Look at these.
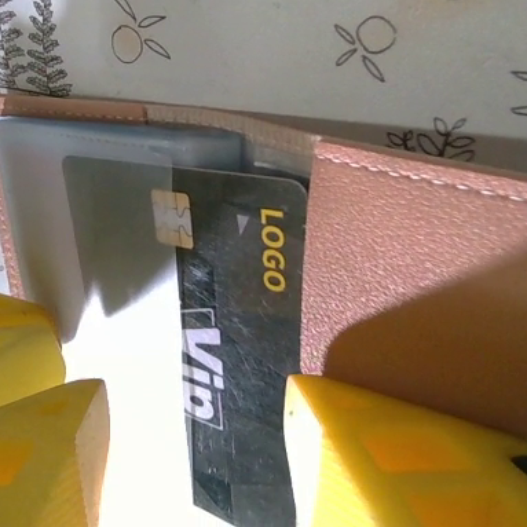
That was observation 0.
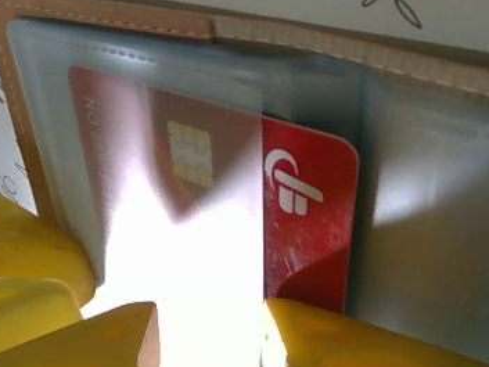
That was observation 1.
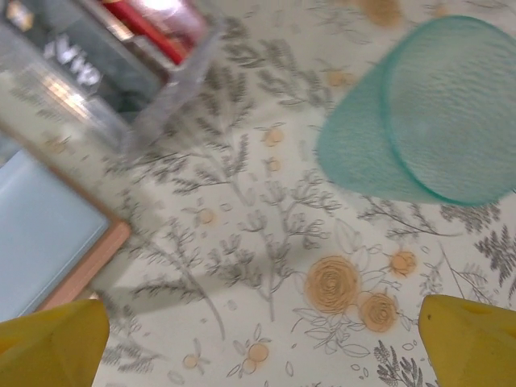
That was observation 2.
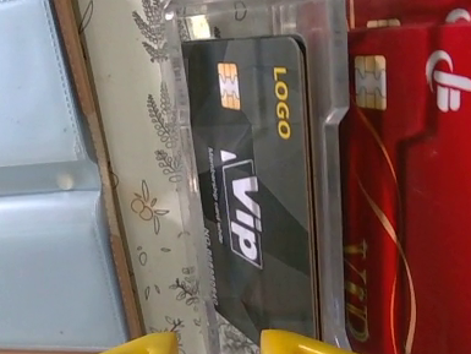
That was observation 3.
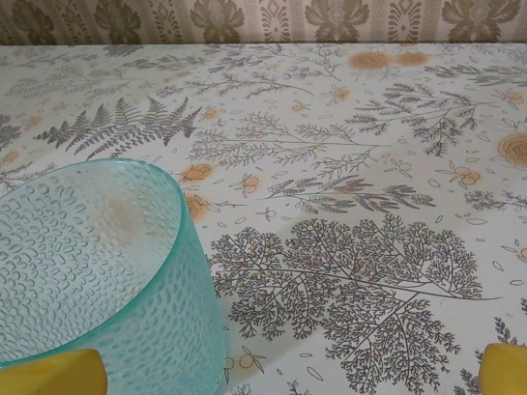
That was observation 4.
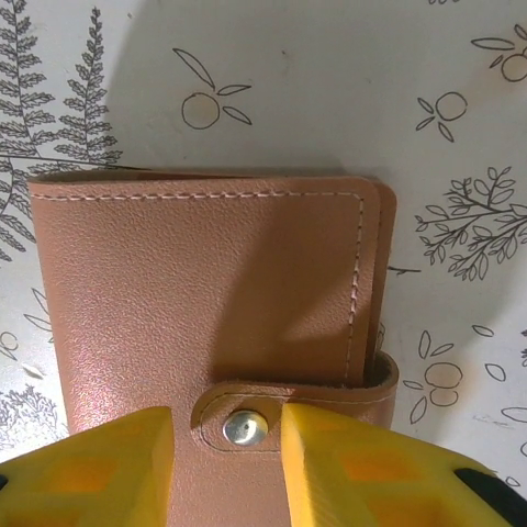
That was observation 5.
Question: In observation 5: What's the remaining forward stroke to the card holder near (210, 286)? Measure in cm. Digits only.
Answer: 0.7

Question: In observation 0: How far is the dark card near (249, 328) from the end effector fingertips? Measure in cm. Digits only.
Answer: 1.6

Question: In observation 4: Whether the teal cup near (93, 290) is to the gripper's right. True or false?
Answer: false

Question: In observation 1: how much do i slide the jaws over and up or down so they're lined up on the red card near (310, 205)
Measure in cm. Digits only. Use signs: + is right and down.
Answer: +1.4, -2.7

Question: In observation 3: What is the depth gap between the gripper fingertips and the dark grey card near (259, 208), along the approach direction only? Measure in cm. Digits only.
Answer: 3.4

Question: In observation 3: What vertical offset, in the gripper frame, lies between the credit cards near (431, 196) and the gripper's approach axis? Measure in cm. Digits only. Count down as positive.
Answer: -2.8

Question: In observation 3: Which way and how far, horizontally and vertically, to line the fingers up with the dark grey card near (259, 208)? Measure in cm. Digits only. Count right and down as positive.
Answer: +1.0, -1.3

